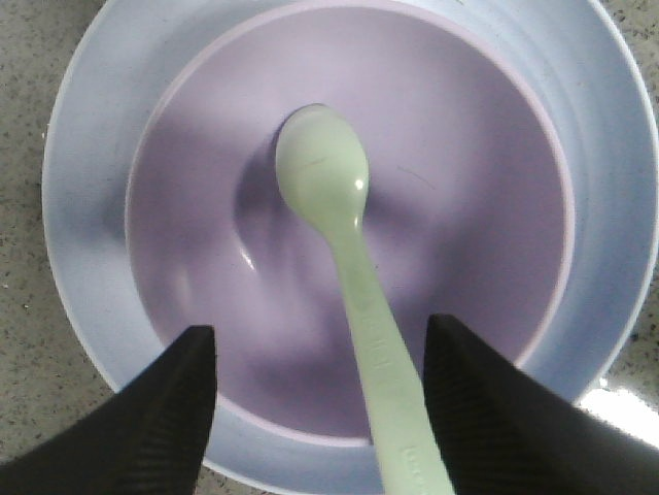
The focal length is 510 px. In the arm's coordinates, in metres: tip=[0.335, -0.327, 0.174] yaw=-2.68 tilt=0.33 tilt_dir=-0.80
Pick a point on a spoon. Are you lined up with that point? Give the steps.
Spoon: pixel (321, 162)
Where the gripper would land: (334, 288)
Gap right in the image ≈ -0.005 m
Gap up in the image ≈ 0.049 m
Image right, in the arm's axes = (cos(yaw), sin(yaw)) = (cos(-2.68), sin(-2.68)) = (-0.895, -0.445)
Image up, in the arm's axes = (-sin(yaw), cos(yaw)) = (0.445, -0.895)
Move = gap right × image right + gap up × image up = -0.005 × (-0.895, -0.445) + 0.049 × (0.445, -0.895) = (0.026, -0.042) m
New position = tip + move = (0.335, -0.327) + (0.026, -0.042) = (0.361, -0.369) m
Length of the move = √(0.026² + (-0.042)²) = 0.049 m
Lined up (within 0.02 m)? 0.049 ≥ 0.02, so no
